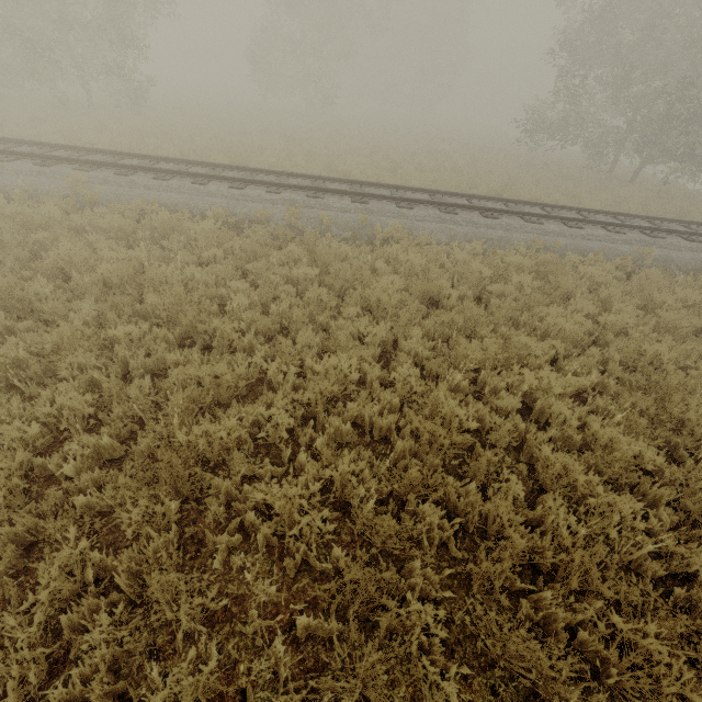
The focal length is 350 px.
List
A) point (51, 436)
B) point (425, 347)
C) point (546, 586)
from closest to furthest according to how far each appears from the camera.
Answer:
point (546, 586)
point (51, 436)
point (425, 347)

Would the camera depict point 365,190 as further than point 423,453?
Yes

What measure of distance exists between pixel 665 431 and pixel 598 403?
0.95m

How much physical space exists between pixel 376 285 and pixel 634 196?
1960cm

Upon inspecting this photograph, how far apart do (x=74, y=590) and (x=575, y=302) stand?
9.00m

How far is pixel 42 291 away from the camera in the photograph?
559 centimetres

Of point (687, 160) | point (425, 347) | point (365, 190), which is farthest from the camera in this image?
point (687, 160)

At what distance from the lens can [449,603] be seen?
10.4ft

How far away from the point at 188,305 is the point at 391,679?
5174mm

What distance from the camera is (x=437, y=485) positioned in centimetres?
403

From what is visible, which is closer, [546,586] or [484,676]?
[484,676]

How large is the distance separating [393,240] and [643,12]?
21.1m

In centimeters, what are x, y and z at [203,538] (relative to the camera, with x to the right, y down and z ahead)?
(-142, 180, 338)

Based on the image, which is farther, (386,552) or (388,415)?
(388,415)

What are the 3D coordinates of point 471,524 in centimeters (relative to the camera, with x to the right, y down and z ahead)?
(127, 184, 371)

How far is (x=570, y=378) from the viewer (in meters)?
5.32

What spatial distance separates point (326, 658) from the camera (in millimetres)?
2736

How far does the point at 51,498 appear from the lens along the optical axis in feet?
11.1

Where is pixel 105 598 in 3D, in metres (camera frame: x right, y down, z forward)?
(-2.04, 2.06, 2.93)

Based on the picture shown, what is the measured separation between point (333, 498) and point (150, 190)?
10.1 m

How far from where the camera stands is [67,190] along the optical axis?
913 cm

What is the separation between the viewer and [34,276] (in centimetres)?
625

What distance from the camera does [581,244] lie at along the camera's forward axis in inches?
412
